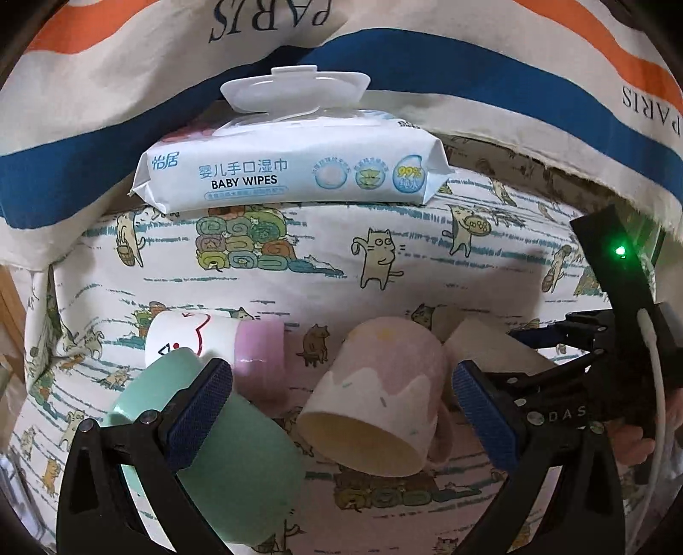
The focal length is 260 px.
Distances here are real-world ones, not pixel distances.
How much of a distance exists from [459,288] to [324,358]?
0.444ft

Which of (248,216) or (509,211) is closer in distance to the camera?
(248,216)

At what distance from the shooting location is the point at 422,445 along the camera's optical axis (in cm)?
11.4

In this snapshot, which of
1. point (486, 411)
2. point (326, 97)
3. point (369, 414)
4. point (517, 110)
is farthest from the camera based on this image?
point (517, 110)

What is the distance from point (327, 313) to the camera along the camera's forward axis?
0.216 m

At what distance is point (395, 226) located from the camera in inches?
6.89

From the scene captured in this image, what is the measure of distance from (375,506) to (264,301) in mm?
178

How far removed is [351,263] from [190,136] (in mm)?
146

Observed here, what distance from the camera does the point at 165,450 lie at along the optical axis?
5.1 centimetres

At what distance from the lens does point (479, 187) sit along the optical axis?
0.249 meters

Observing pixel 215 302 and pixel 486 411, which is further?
pixel 215 302

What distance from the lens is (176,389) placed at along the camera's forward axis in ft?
0.305

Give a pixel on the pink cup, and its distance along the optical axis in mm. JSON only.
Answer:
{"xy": [375, 401], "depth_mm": 120}

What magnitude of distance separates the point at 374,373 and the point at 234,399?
76mm

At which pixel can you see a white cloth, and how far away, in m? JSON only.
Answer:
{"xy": [427, 264], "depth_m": 0.193}

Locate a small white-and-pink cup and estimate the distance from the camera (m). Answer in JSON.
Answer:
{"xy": [213, 345], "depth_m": 0.163}

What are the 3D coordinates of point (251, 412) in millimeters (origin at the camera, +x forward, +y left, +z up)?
(120, 46, -66)

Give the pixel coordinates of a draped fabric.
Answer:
(127,107)

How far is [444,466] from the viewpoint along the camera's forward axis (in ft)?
0.507

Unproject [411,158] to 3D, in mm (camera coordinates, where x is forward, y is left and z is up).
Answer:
(144, -44, 78)

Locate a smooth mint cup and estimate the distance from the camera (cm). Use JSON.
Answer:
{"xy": [239, 452], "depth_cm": 9.3}

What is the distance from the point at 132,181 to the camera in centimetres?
14.5
